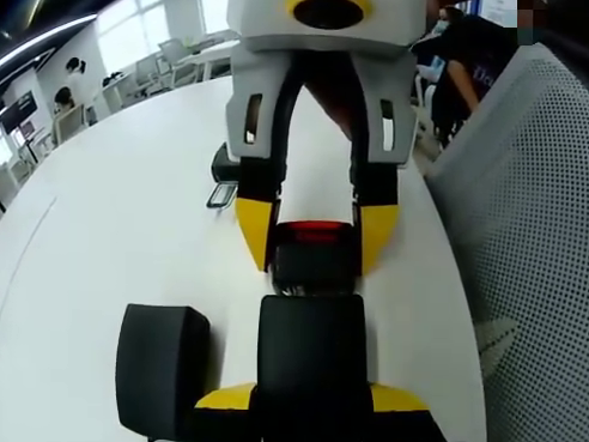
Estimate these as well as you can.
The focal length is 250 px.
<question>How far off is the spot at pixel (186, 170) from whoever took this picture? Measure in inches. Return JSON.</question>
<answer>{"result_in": 10.4}</answer>
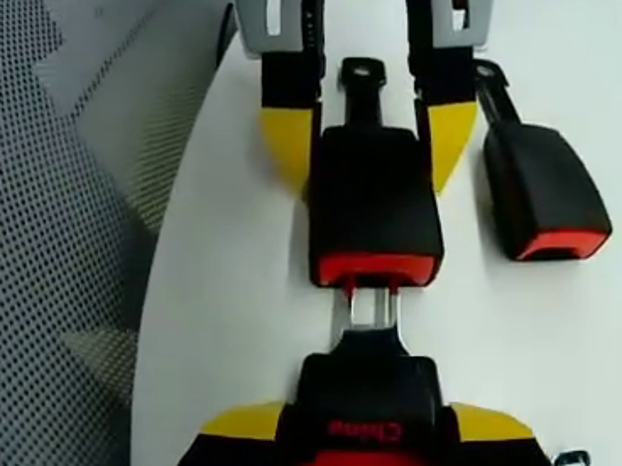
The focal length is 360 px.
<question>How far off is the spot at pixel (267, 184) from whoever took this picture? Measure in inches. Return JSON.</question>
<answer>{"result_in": 7.2}</answer>
